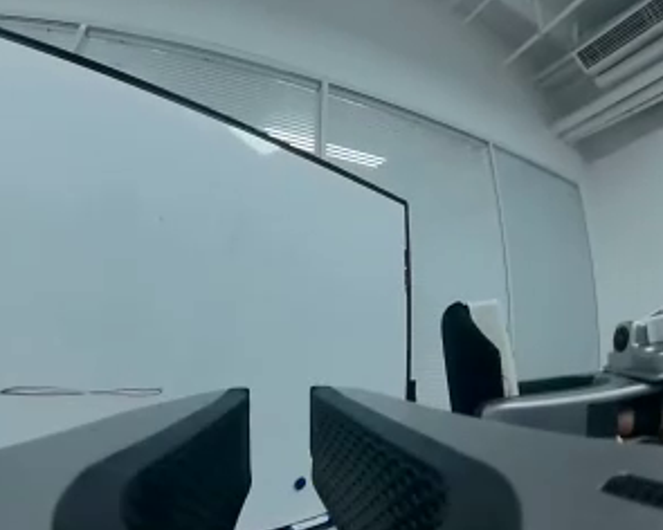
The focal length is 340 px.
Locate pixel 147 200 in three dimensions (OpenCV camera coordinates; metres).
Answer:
(-0.320, -0.109, 0.529)

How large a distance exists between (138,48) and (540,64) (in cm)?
300.1

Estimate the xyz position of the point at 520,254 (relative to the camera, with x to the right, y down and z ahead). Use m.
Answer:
(1.064, -0.042, 1.830)

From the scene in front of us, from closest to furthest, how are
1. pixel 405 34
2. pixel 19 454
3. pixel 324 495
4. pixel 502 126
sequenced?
1. pixel 19 454
2. pixel 324 495
3. pixel 405 34
4. pixel 502 126

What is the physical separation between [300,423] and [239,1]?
172.4 centimetres

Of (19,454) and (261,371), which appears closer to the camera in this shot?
(19,454)

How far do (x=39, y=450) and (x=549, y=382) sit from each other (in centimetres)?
30.9

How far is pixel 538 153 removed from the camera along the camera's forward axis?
7.097 ft

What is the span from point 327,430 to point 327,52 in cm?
170.7

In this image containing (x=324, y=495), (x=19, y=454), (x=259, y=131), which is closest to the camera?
(x=19, y=454)

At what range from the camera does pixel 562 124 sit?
236.6 centimetres

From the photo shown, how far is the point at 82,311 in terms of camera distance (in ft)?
1.438

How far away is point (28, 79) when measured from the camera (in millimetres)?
381

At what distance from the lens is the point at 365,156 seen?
4.768 feet

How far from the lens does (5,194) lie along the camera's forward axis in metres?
0.363

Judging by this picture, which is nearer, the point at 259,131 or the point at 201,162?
the point at 201,162

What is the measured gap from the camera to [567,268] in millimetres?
2092

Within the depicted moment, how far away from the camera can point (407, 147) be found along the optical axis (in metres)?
1.588

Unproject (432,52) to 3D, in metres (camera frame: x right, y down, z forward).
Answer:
(0.641, -1.251, 1.794)

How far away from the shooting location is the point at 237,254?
0.648m

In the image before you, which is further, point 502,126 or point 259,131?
point 502,126

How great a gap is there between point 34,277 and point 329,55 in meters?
1.538

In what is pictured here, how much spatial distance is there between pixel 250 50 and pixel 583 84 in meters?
2.760
